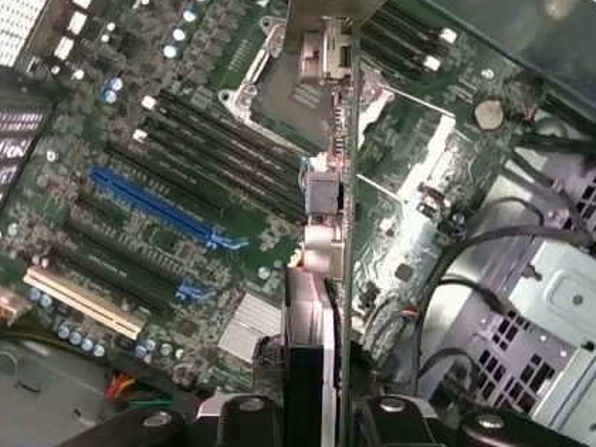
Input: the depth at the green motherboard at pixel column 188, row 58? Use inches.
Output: Seen from the camera, the green motherboard at pixel column 188, row 58 lies at a depth of 14.3 in.
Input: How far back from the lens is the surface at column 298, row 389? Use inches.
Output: The camera sees the surface at column 298, row 389 at a depth of 5.1 in.
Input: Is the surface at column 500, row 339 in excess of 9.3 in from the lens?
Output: yes
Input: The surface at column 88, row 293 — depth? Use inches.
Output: Measured from the camera, the surface at column 88, row 293 is 15.1 in away.
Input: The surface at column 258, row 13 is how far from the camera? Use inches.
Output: The distance from the camera to the surface at column 258, row 13 is 14.2 in.
